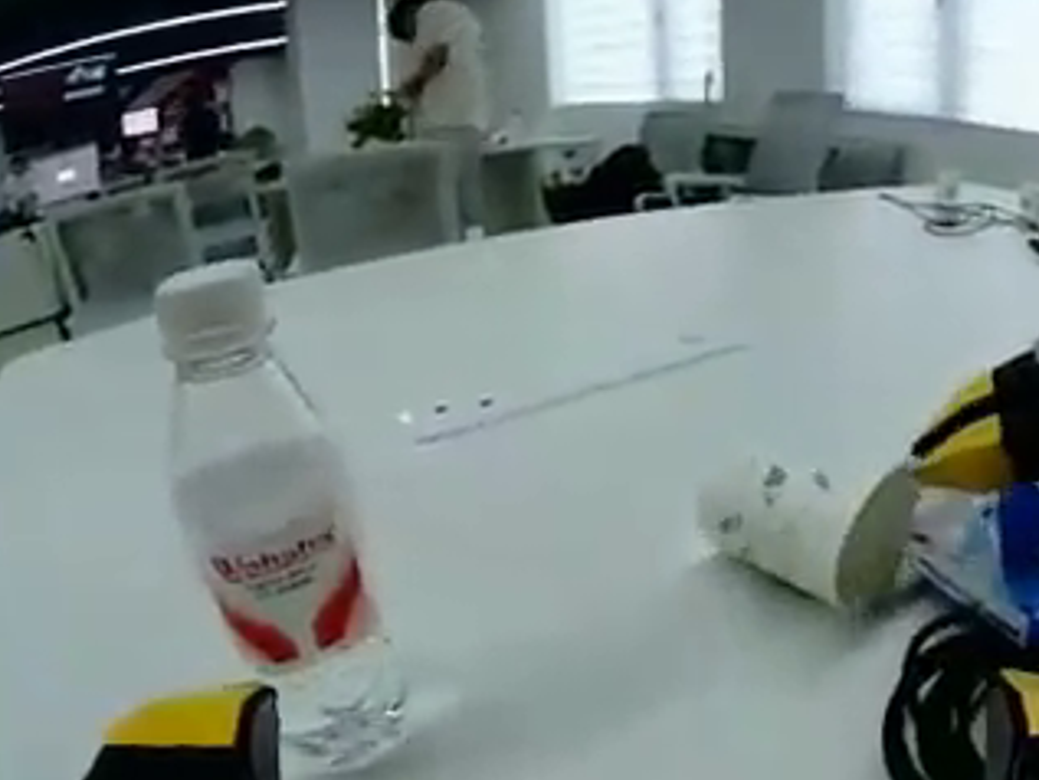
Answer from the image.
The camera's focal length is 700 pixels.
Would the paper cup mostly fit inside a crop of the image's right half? Yes
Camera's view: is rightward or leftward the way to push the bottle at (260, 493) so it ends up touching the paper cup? Rightward
